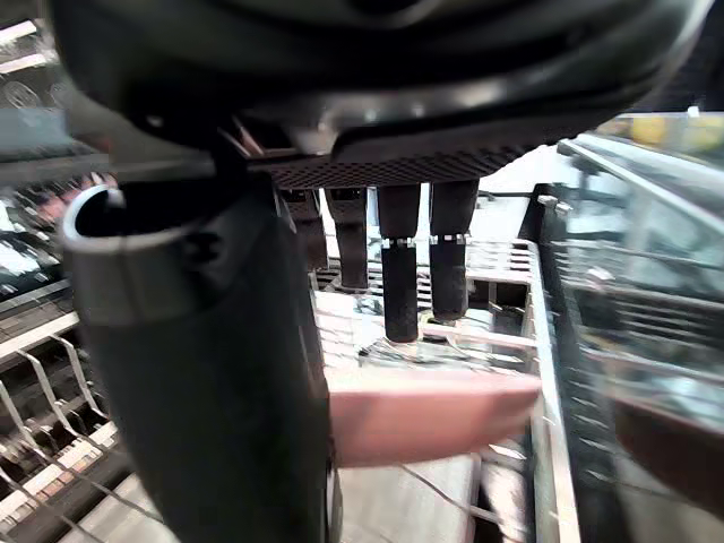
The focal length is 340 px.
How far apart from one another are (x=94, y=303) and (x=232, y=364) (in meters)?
0.02

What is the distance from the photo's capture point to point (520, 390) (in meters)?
0.11

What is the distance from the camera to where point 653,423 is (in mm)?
118

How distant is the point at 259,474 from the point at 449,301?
0.08 m

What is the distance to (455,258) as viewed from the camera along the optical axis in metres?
0.12

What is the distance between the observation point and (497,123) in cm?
5.5

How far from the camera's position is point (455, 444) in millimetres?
110

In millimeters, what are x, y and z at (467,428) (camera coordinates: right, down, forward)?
(32, 48, 109)

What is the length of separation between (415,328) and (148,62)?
11.7cm

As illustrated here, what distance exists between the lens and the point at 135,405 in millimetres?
49

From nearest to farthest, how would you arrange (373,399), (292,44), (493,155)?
(292,44), (493,155), (373,399)

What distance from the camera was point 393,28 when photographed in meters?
0.04

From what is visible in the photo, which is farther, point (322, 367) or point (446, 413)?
point (446, 413)

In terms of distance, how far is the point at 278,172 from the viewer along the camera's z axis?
0.07m

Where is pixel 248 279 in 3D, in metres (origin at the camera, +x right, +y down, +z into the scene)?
(-0.018, 0.001, 0.051)

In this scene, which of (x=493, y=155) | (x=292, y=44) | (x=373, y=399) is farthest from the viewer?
(x=373, y=399)

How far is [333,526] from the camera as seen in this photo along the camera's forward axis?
0.274ft

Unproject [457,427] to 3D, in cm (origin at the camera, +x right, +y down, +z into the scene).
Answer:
(2.9, 4.8, 10.8)

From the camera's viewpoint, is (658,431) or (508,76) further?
(658,431)

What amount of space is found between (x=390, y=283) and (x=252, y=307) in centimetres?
8.5

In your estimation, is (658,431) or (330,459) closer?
(330,459)

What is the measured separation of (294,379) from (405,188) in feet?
0.27

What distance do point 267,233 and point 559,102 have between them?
0.158 ft
